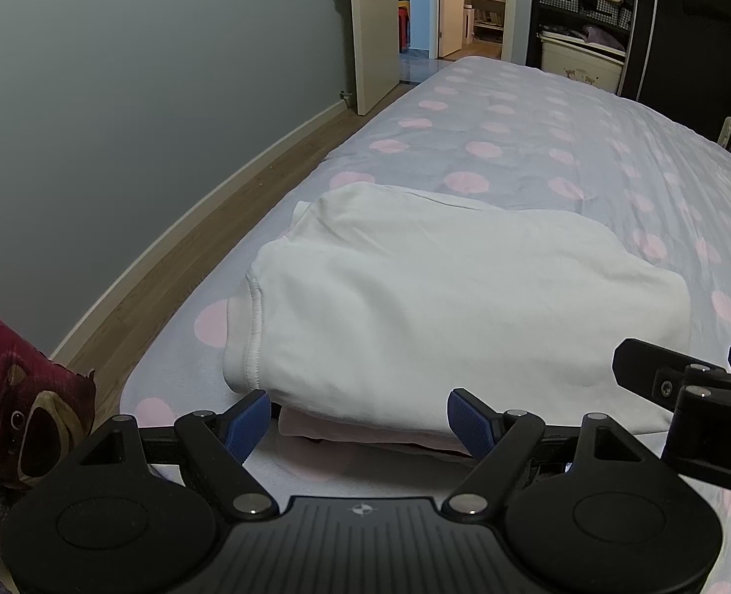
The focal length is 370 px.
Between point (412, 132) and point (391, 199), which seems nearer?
point (391, 199)

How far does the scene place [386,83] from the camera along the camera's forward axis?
1.806m

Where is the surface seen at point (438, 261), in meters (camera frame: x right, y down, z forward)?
(0.046, -0.022, 0.227)

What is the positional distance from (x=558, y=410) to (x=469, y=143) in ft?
1.939

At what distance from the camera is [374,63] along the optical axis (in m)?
1.667

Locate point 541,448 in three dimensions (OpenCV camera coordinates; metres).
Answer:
(0.049, 0.041, 0.086)

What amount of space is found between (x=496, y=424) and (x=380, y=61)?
2.085m

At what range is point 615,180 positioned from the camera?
0.584 meters

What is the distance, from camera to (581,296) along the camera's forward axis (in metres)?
0.212

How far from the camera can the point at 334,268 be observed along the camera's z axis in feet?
0.683

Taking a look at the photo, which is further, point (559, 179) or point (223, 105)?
point (223, 105)

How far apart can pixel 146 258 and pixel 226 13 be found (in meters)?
0.959

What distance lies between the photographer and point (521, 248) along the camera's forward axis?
24.7cm

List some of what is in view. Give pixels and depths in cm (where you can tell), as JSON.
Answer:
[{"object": "folded white garment", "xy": [448, 304], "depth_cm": 20.1}, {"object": "red bear-print cushion", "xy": [23, 397]}, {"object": "stitched hem", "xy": [253, 334], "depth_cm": 17.8}]

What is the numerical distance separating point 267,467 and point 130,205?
1.059 meters

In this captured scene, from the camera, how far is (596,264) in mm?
236

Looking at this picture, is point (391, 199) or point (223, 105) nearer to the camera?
point (391, 199)

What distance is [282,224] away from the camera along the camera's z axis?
0.475m
